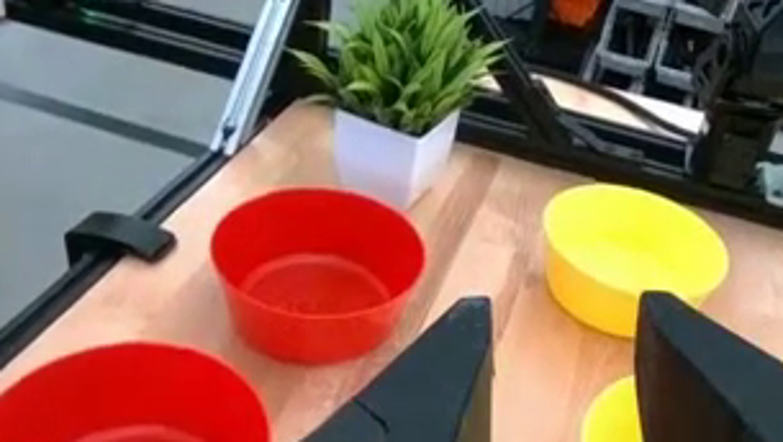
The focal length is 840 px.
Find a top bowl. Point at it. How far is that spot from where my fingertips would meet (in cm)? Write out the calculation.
Where the fingertips would meet: at (558, 325), depth ≈ 10.9 cm
Top bowl: at (635, 245), depth ≈ 55.9 cm
Forward = object depth - fingertip depth = 55.9 - 10.9 = 45.0 cm
Right of the fingertips ≈ 9.5 cm
Down from the fingertips ≈ 2.3 cm
Straight-line distance = sqrt(forward^2 + right^2 + down^2) = sqrt(45.0^2 + 9.5^2 + 2.3^2) = 46.0 cm
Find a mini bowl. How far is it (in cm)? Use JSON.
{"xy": [132, 420], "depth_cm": 38.7}
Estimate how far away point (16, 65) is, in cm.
222.3
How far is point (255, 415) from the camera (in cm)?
36.5
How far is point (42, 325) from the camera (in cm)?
44.1
